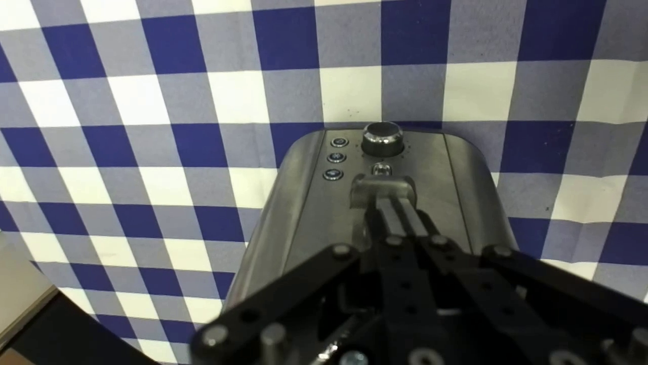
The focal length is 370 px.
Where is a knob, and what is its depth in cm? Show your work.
Pixel: (383, 145)
Edges: (363, 139), (402, 139)
Apparent size = 402 − 363 = 39 px
Actual size ≈ 2.3 cm
Distance = focal length × actual size ÷ apparent size = 370 × 2.3 ÷ 39 = 21.8 cm
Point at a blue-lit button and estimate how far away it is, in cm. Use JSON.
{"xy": [334, 174], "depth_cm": 21.2}
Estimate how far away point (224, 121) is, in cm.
29.8
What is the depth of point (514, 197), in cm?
28.2
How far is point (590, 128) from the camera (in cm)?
24.9
